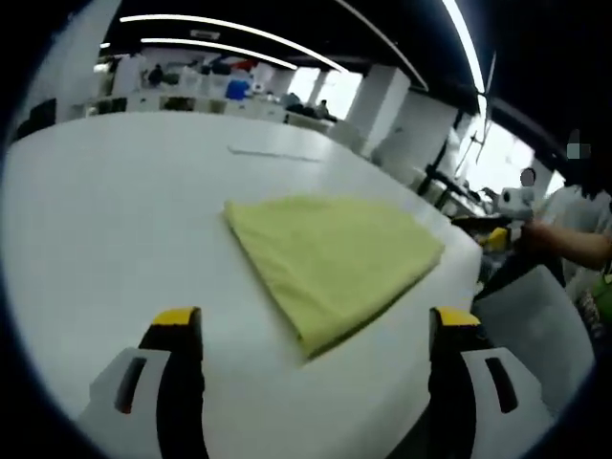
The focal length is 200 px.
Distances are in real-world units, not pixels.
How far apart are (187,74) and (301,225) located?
2.307m

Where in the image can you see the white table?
(105, 220)

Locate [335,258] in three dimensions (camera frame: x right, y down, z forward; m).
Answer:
(0.027, 0.044, 0.253)

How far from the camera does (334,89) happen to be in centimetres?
518.7

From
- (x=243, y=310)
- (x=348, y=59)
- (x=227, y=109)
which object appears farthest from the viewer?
(x=348, y=59)

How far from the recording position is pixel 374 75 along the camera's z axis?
11.826ft

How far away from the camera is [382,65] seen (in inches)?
132.95

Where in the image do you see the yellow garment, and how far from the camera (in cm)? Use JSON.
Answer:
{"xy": [335, 260], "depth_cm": 24.9}

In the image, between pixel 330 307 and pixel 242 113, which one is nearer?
pixel 330 307

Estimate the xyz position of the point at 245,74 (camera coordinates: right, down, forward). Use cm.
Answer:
(-225.4, -489.7, 502.9)

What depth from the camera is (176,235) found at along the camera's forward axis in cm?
18.5

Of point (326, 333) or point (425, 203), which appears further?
point (425, 203)

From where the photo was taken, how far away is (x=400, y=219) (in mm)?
440

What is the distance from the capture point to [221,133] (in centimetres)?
55.7

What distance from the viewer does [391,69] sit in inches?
128.15

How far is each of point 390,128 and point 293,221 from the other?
4.853 meters

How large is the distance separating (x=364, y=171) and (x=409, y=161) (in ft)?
14.431

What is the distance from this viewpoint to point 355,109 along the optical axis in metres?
4.153

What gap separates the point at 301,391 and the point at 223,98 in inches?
100.61
